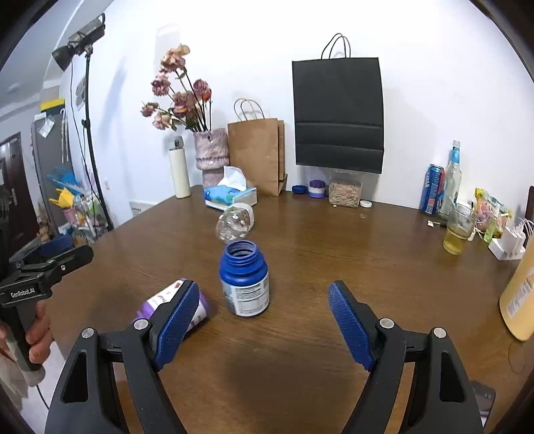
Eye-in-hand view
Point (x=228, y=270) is 8.1 centimeters above the work surface.
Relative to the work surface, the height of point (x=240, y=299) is 4.3 centimeters.
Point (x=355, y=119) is 26.0 centimeters above the work surface.
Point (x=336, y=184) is 6.5 centimeters above the work surface.
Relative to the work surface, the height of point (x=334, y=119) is 25.6 centimeters.
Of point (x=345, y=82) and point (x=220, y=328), point (x=345, y=82) is higher.
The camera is 23.8 centimeters above the work surface.
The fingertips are 14.5 centimeters off the work surface.
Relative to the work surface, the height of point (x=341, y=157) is 15.4 centimeters.
